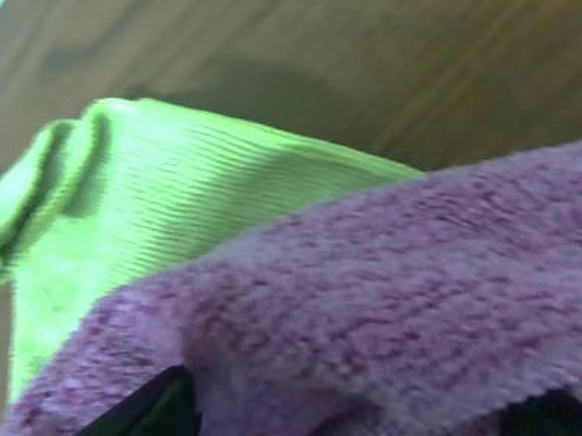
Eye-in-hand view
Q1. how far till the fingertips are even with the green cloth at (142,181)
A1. 57 mm.

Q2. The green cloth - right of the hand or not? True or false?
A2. False.

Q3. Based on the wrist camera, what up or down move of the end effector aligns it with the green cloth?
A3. 25 mm up.

